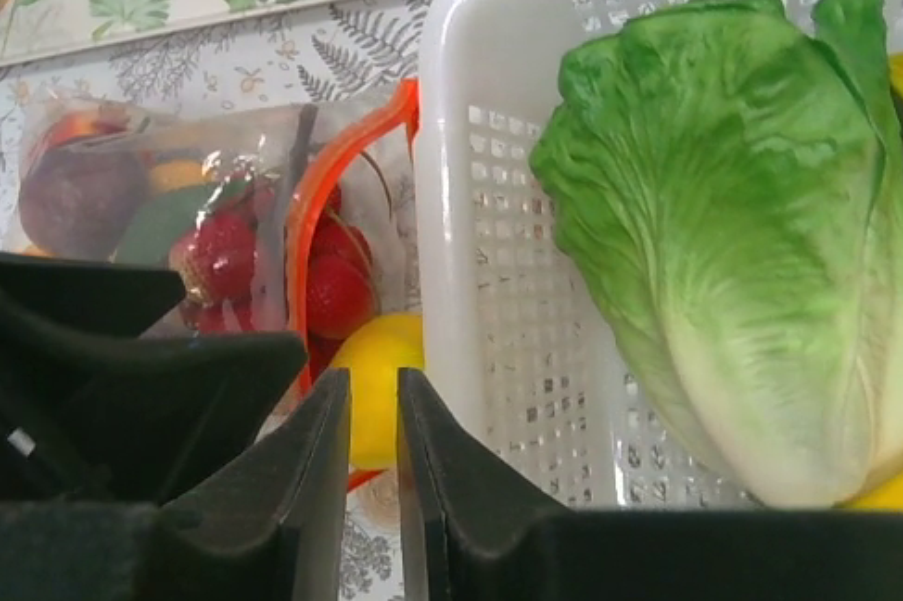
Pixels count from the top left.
- A hand sweeping in sideways from the left side of the frame would come level with which one first, the yellow lemon-like fruit at pixel (388, 345) or the lettuce?
- The yellow lemon-like fruit
- If my eyes are on the lettuce and I'm where the camera is, should I glance left or right to spot the yellow lemon-like fruit at pixel (388, 345)?
- Left
- Rejecting the object shown higher in the frame, which of the lettuce or the yellow lemon-like fruit at pixel (388, 345) would be chosen?
- The yellow lemon-like fruit
